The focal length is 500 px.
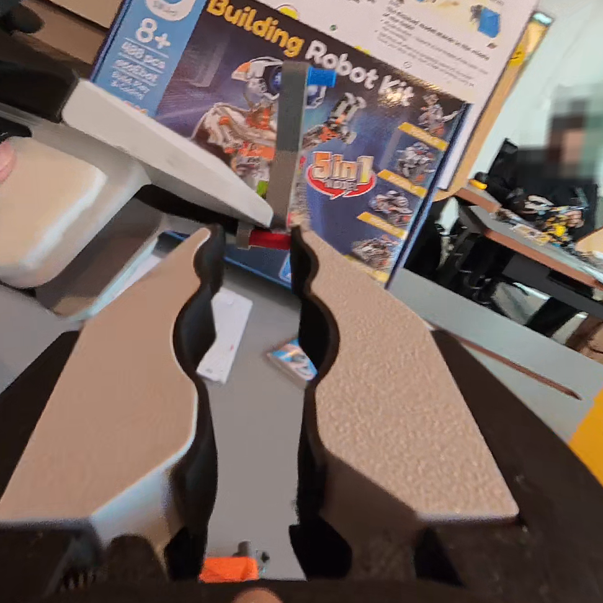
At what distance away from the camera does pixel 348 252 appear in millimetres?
451

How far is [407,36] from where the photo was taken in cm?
51.6

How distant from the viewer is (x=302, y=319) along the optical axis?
0.11 m

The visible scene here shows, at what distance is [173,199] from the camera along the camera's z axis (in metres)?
0.16

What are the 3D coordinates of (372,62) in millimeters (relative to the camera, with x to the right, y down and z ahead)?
(61, -216, 443)

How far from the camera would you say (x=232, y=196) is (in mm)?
140

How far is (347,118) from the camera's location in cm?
44.2

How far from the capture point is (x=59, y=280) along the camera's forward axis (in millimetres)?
160

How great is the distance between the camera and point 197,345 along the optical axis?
10.4cm

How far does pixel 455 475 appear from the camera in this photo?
0.07m
